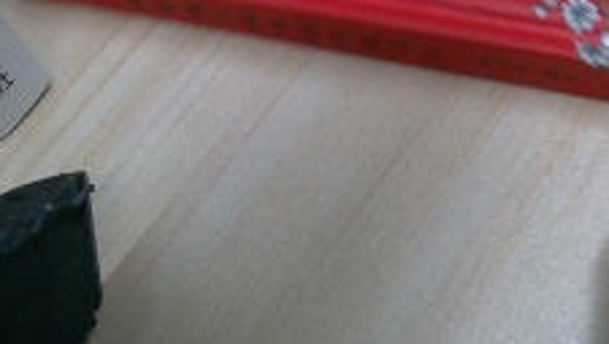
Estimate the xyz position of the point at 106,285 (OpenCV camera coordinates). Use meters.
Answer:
(-0.033, 0.019, 0.101)

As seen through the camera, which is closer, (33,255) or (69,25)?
(33,255)

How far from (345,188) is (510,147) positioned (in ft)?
0.105

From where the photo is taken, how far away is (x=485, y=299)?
0.097 metres

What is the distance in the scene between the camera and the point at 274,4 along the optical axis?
0.112m

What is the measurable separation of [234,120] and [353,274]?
0.037m

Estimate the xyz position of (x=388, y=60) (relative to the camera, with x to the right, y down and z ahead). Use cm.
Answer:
(1.7, -2.2, 11.8)

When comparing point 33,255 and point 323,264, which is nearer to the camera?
point 33,255

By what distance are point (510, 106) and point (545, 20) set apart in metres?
0.017

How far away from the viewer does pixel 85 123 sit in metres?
0.114

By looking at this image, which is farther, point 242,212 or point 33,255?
point 242,212

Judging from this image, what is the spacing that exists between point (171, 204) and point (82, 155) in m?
0.020

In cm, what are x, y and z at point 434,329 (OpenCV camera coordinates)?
(2.1, 2.6, 9.6)

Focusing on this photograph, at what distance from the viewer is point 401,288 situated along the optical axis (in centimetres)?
9.9

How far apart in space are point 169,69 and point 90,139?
21mm

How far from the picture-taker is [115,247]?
10.3cm

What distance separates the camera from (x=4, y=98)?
0.358ft

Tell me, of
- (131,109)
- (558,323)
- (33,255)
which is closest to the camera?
(33,255)

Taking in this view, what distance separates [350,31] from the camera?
113 millimetres

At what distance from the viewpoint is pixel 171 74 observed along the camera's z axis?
4.66 inches

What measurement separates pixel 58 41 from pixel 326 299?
7.7 centimetres

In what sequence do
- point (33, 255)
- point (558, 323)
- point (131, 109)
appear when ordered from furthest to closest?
point (131, 109) > point (558, 323) > point (33, 255)

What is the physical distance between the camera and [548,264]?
0.325ft
